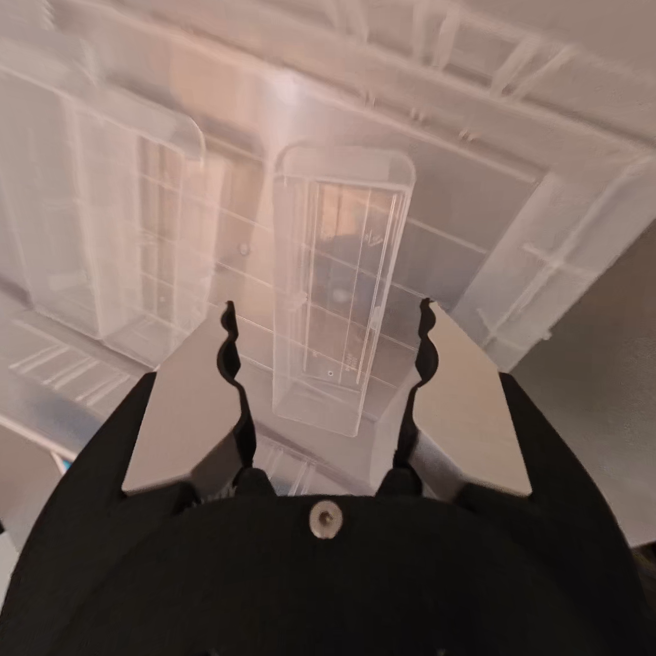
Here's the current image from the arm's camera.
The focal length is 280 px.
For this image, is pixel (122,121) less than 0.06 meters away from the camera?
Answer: No.
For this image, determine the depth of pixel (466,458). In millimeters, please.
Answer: ~63 millimeters.
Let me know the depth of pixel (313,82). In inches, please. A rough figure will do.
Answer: ~5 inches.
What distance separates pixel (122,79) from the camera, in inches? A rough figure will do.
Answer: ~6 inches.
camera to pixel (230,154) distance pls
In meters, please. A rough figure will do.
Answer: ~0.15 meters.
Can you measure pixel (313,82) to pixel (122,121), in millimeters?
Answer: ~87 millimeters.
